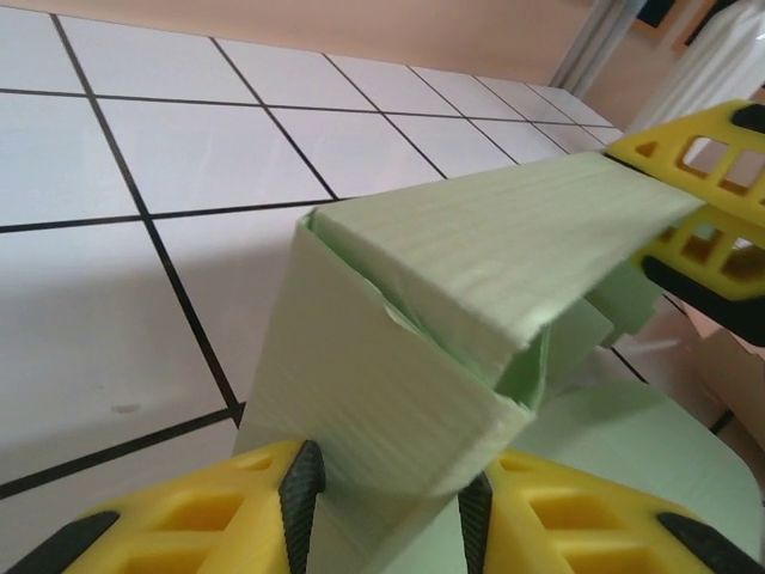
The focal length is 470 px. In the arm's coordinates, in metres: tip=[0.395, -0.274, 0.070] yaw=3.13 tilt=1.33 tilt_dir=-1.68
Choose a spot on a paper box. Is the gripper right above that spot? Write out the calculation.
Paper box: pixel (426, 293)
Where the gripper would land: (387, 462)
Error right in the picture ≈ -0.011 m (measured in the arm's xy plane; from this camera angle, the point appears right of the landing spot)
Error up in the picture ≈ -0.001 m
Picture right, in the arm's axes = (cos(yaw), sin(yaw)) = (cos(3.13), sin(3.13)) = (-1.000, 0.012)
Picture up, in the arm's axes = (-sin(yaw), cos(yaw)) = (-0.012, -1.000)
Move = error right × picture right + error up × picture up = -0.011 × (-1.000, 0.012) + (-0.001) × (-0.012, -1.000) = (0.011, 0.001) m
Goal = tip + move = (0.395, -0.274) + (0.011, 0.001) = (0.406, -0.273) m
Distance to move = √(0.011² + 0.001²) = 0.011 m
Lined up (within 0.02 m)? 0.011 < 0.02, so yes
